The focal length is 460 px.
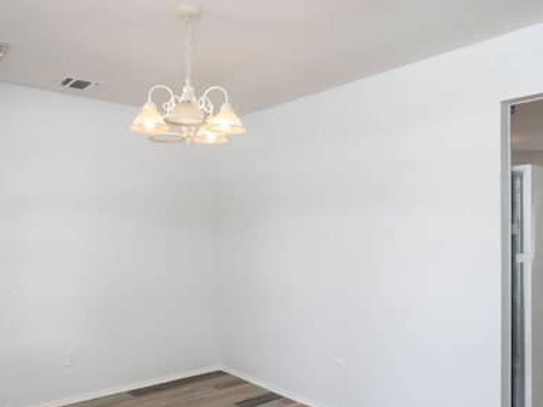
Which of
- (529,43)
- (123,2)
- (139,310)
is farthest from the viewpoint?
(139,310)

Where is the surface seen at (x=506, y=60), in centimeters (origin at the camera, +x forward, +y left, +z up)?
(288, -137, 83)

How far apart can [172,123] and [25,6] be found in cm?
105

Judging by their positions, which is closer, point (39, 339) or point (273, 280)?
point (39, 339)

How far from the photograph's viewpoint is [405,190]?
3308 mm

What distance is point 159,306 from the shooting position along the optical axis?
14.3ft

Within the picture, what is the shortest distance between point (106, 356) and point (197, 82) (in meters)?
2.53

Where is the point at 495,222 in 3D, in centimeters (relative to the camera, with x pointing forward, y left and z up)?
(286, -133, -12)

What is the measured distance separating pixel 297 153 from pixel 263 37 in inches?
56.0

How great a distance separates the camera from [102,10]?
2.45m

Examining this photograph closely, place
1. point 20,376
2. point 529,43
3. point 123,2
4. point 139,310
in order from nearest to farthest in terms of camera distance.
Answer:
point 123,2
point 529,43
point 20,376
point 139,310

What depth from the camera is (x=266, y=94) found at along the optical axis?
4.03 meters

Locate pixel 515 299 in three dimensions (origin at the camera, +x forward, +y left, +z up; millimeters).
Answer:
(2973, -1521, -610)

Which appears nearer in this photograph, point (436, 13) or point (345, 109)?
point (436, 13)

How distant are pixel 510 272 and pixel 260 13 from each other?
2166 mm

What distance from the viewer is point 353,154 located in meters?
3.66

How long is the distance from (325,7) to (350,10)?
15cm

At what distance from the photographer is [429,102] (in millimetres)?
3222

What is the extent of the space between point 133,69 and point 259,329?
8.54 ft

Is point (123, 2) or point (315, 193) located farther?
point (315, 193)

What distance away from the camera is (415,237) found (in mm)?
3230

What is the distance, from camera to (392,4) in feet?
8.21

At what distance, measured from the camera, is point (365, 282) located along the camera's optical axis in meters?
3.51
